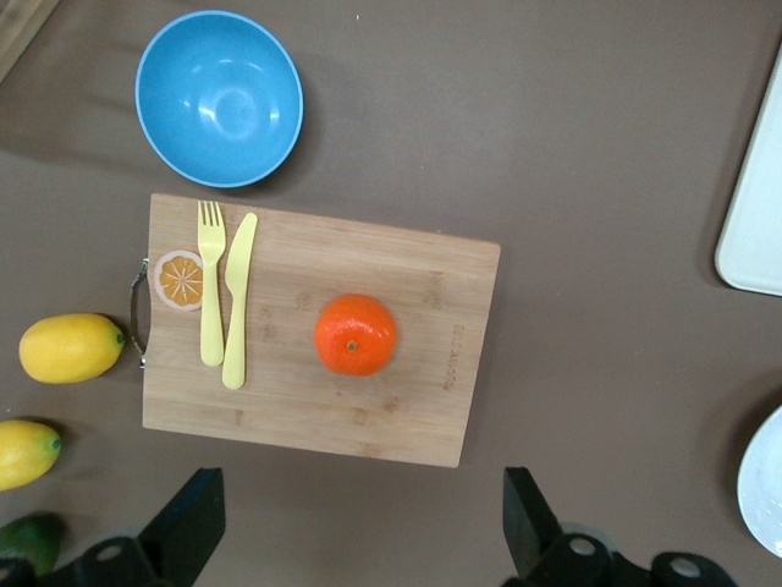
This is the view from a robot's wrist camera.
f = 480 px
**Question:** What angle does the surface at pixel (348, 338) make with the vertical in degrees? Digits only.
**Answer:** 83

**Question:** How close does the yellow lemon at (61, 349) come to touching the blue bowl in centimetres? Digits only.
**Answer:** 15.7

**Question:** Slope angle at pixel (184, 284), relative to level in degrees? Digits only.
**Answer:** 2

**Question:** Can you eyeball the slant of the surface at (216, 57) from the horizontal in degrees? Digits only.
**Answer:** 38

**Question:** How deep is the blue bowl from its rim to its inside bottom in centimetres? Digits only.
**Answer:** 4.1

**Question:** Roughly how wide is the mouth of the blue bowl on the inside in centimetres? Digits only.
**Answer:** 12.5

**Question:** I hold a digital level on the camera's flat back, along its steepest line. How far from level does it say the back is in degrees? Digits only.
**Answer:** 11

